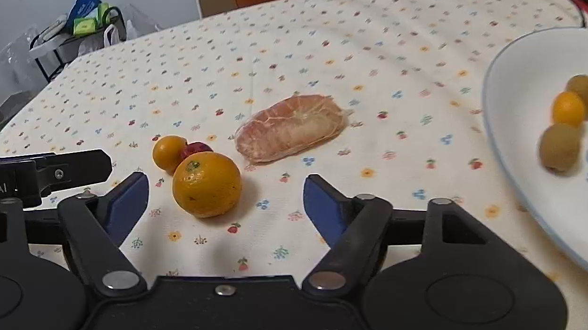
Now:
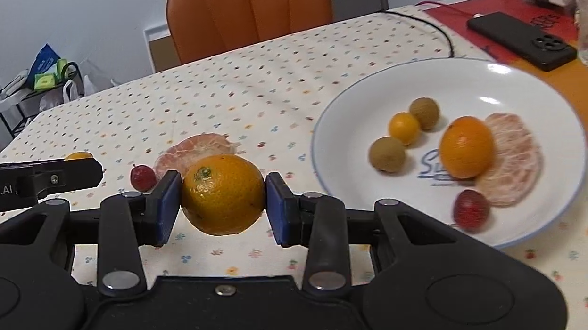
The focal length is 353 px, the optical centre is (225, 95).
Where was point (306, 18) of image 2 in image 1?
out of view
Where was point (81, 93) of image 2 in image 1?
[122, 38]
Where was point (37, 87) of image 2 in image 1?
[76, 32]
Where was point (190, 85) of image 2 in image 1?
[266, 30]
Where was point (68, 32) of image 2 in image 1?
out of view
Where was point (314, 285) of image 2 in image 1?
on the gripper
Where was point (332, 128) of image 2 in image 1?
[497, 103]
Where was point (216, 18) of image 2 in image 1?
out of view
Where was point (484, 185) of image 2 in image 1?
out of view
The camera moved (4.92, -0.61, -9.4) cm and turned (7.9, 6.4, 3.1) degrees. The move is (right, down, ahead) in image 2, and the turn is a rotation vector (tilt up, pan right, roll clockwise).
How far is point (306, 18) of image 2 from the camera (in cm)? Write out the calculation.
In image 1: out of view, so can't triangulate
Estimated depth ≈ 92.9 cm
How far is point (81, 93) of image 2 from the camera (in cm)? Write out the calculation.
In image 1: (122, 38)
Lens distortion: too large to triangulate
Estimated depth ≈ 182.1 cm
